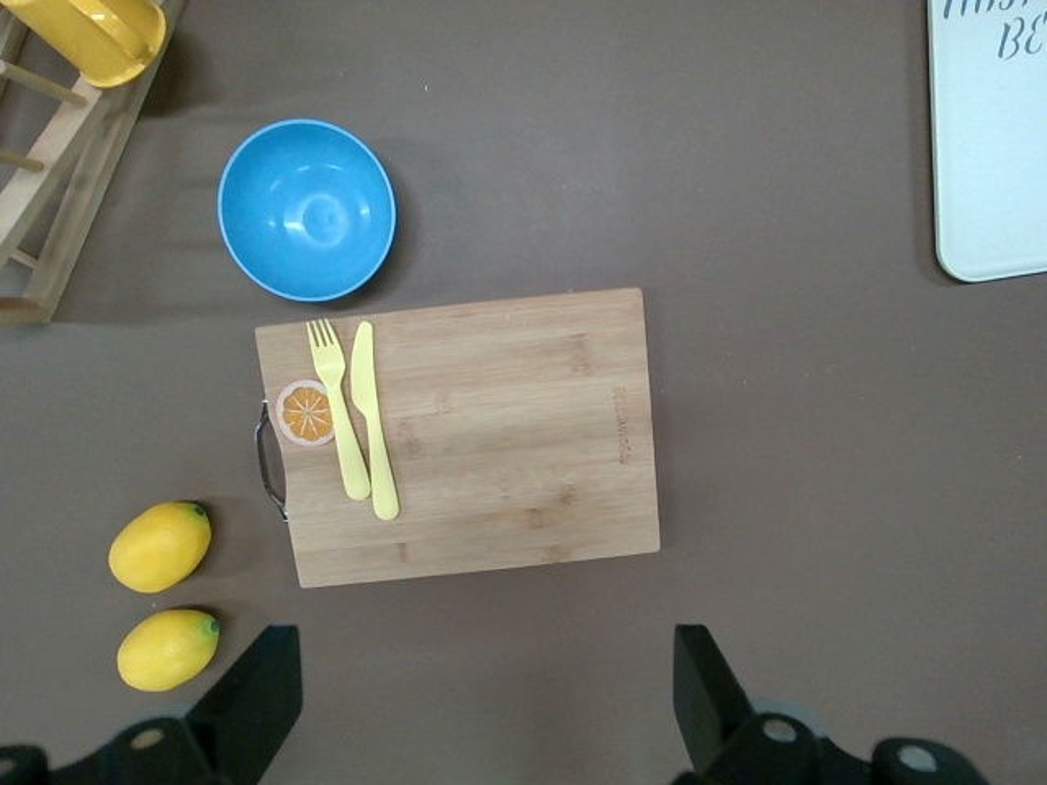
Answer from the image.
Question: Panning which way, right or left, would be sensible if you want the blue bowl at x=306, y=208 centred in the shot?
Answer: Left.

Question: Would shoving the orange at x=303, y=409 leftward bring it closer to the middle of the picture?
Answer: No.

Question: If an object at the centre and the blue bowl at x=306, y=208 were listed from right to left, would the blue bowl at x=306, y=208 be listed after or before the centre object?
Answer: After.

